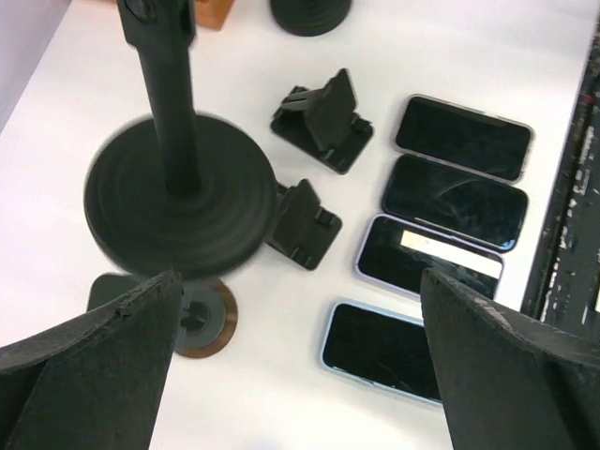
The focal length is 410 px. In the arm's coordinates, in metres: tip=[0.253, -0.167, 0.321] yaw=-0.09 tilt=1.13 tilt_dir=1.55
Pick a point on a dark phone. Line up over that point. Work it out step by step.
Dark phone: at (374, 346)
Going straight down, the gripper lands at: (346, 309)
Gap right in the picture: about 0.028 m
Gap up in the picture: about -0.038 m
Picture right, in the arm's axes = (cos(yaw), sin(yaw)) = (cos(-0.09), sin(-0.09)) = (0.996, -0.090)
Picture up, in the arm's axes = (-sin(yaw), cos(yaw)) = (0.090, 0.996)
Move = gap right * picture right + gap up * picture up = 0.028 * (0.996, -0.090) + (-0.038) * (0.090, 0.996) = (0.024, -0.040) m
Goal = tip + move = (0.253, -0.167) + (0.024, -0.040) = (0.277, -0.207) m
Distance to move = sqrt(0.024^2 + (-0.040)^2) = 0.047 m
Lined up already (within 0.02 m)? 0.047 >= 0.02, so no
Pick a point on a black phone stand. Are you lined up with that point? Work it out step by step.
Black phone stand: at (317, 122)
Going straight down, the gripper lands at: (346, 309)
Gap right in the picture: about -0.020 m
Gap up in the picture: about 0.184 m
Picture right, in the arm's axes = (cos(yaw), sin(yaw)) = (cos(-0.09), sin(-0.09)) = (0.996, -0.090)
Picture up, in the arm's axes = (-sin(yaw), cos(yaw)) = (0.090, 0.996)
Move = gap right * picture right + gap up * picture up = -0.020 * (0.996, -0.090) + 0.184 * (0.090, 0.996) = (-0.003, 0.185) m
Goal = tip + move = (0.253, -0.167) + (-0.003, 0.185) = (0.250, 0.018) m
Distance to move = sqrt((-0.003)^2 + 0.185^2) = 0.185 m
Lined up (within 0.02 m)? 0.185 >= 0.02, so no
